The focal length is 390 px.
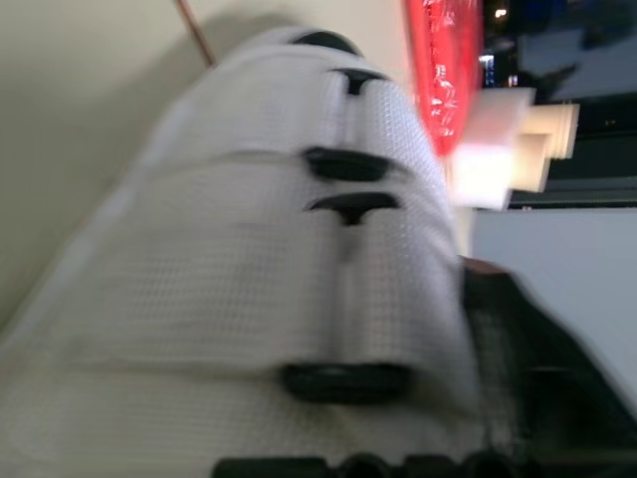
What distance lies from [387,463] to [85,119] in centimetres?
9.1

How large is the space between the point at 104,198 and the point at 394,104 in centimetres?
7.2

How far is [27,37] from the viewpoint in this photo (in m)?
0.07

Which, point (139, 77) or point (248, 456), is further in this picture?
point (139, 77)

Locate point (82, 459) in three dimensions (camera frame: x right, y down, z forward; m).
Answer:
(-0.048, 0.044, 0.076)

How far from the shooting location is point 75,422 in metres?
0.08

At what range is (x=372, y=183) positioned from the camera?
7.9 cm

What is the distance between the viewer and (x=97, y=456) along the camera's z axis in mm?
76

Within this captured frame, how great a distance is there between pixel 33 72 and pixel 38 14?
11 mm

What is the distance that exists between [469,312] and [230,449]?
50 millimetres

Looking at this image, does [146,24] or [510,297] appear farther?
[146,24]

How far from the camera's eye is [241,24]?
0.13 metres

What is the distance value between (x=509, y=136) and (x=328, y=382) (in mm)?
340

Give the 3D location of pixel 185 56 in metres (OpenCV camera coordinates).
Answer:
(-0.037, -0.050, 0.105)

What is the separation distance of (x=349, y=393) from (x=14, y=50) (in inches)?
3.53

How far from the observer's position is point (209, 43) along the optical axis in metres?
0.11

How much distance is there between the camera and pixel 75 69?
0.08 meters

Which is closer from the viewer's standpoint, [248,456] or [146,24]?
[248,456]

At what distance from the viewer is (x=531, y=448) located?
0.216 feet

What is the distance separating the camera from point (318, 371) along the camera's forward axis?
0.229 ft

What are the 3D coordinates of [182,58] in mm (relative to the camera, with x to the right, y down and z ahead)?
(-38, -49, 104)
